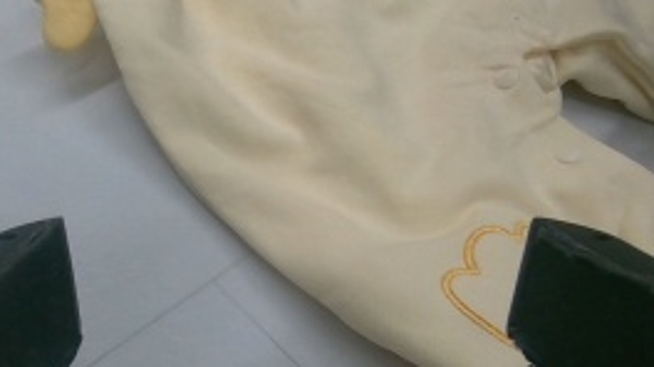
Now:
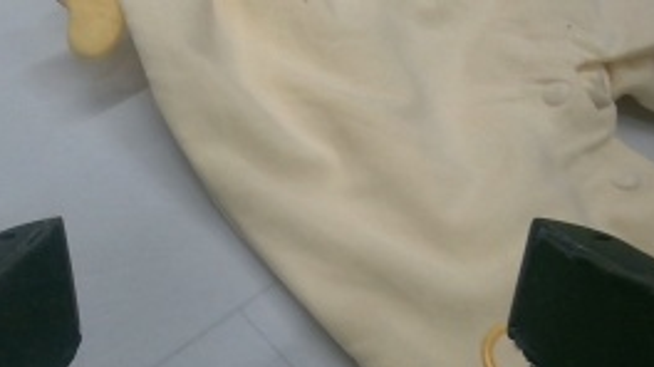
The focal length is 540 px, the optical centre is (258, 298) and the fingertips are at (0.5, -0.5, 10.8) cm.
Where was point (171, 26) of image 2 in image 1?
[142, 20]
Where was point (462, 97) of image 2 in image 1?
[419, 83]
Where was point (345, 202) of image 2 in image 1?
[310, 178]
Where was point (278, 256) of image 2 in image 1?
[249, 230]
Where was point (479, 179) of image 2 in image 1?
[434, 156]
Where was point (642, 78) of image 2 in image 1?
[585, 64]
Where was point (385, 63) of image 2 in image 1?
[346, 52]
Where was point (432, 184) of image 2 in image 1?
[390, 160]
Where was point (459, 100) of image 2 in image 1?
[416, 85]
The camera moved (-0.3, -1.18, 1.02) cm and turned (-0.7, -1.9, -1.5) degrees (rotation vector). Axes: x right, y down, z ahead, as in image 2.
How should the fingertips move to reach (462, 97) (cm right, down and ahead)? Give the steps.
Same point in image 1: (419, 83)
Lens distortion: small
Corrected for the turn = (419, 83) rotated by (0.7, 1.9, 1.5) degrees = (445, 78)
Parallax in y = 78 − 97 = -19 px
Pixels from centre = 78 − 298 = -220 px
Depth = (focal length × move down − pixels from centre × move ahead) / parallax = (540 × (-1.18) − (-220) × 1.02) / (-19) = (-637.2 − (-224.4)) / (-19) = -412.8 / (-19) = 21.7 cm
Right of the camera = (x − centre x) × depth / focal length = (462 − 258) × 21.7 / 540 = 8.2 cm
Down from the camera = (y − centre y) × depth / focal length = (97 − 298) × 21.7 / 540 = -8.1 cm
From the fingertips = (right, down, depth) − fingertips = (8.2, -8.1, 21.7) − (0.5, -0.5, 10.8) = (7.7, -7.6, 10.9) cm
Between the fingers? no
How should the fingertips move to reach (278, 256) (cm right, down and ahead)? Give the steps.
Same point in image 1: (249, 230)
Lens distortion: small
Corrected for the turn = (249, 230) rotated by (0.7, 1.9, 1.5) degrees = (269, 223)
Parallax in y = 223 − 256 = -33 px
Pixels from centre = 223 − 298 = -75 px
Depth = (focal length × move down − pixels from centre × move ahead) / parallax = (540 × (-1.18) − (-75) × 1.02) / (-33) = (-637.2 − (-76.5)) / (-33) = -560.7 / (-33) = 17.0 cm
Right of the camera = (x − centre x) × depth / focal length = (278 − 258) × 17.0 / 540 = 0.6 cm
Down from the camera = (y − centre y) × depth / focal length = (256 − 298) × 17.0 / 540 = -1.3 cm
From the fingertips = (right, down, depth) − fingertips = (0.6, -1.3, 17.0) − (0.5, -0.5, 10.8) = (0.1, -0.8, 6.2) cm
Between the fingers? no
